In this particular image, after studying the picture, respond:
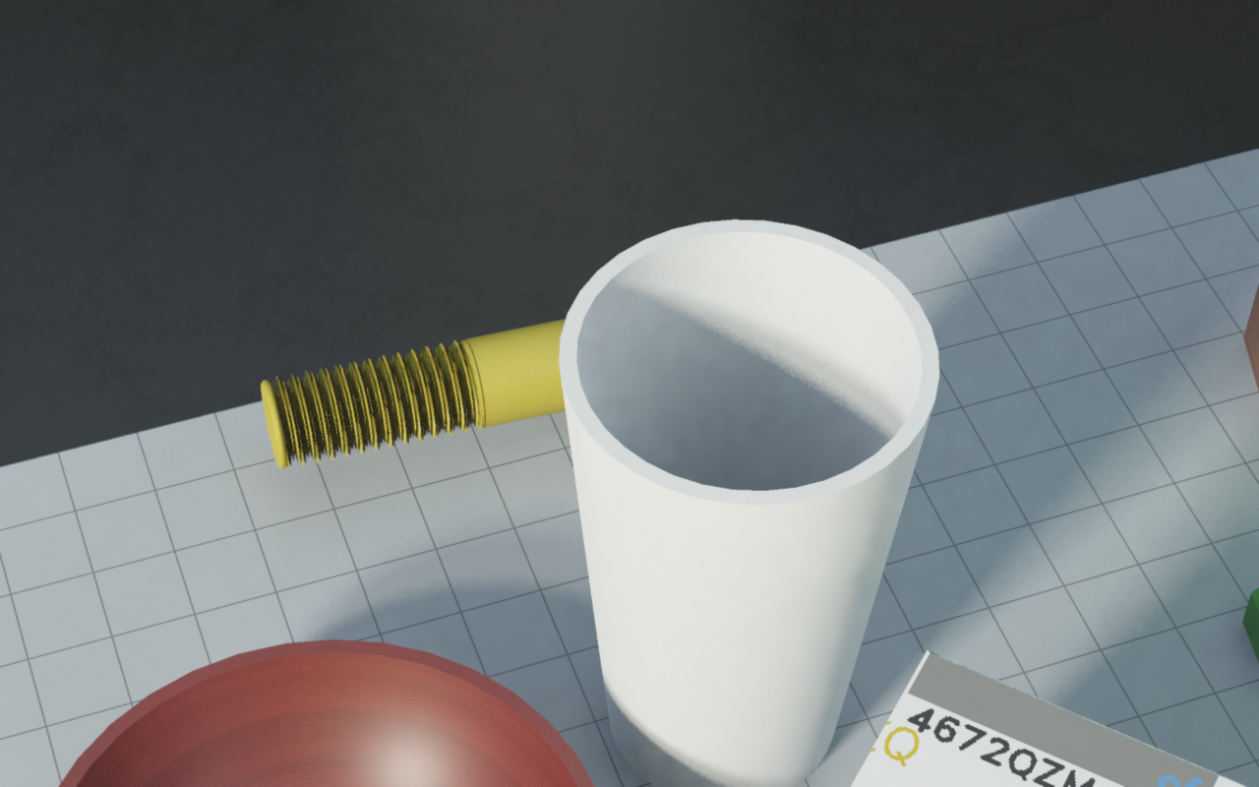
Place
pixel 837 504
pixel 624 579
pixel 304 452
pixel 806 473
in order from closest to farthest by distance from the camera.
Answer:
pixel 837 504
pixel 624 579
pixel 806 473
pixel 304 452

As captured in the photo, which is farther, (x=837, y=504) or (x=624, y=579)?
(x=624, y=579)

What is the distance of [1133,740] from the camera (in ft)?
1.554

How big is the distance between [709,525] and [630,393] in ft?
0.183

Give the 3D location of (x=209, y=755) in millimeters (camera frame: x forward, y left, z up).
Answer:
(533, 80, -69)

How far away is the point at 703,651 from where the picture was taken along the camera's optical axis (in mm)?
501

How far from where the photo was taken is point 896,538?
1.944 ft

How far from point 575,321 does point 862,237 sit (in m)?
1.307

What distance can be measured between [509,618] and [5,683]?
10.3cm

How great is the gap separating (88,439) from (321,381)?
3.621 feet

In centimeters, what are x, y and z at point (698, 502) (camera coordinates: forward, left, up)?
(46.2, -1.1, -1.8)

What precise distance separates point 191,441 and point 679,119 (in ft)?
4.147

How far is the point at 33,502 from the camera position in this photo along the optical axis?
1.950ft

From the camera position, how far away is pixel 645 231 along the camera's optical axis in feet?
5.844

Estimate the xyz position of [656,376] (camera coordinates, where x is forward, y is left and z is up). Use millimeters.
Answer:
(520, -5, 3)

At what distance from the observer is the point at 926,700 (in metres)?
0.478

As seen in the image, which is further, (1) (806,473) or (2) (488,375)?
(2) (488,375)

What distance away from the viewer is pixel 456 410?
0.591m

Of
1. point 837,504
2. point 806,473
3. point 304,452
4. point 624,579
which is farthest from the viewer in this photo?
point 304,452

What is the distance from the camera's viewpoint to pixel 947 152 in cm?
183.3

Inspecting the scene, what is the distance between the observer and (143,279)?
1746 millimetres

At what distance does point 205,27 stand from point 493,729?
1430mm
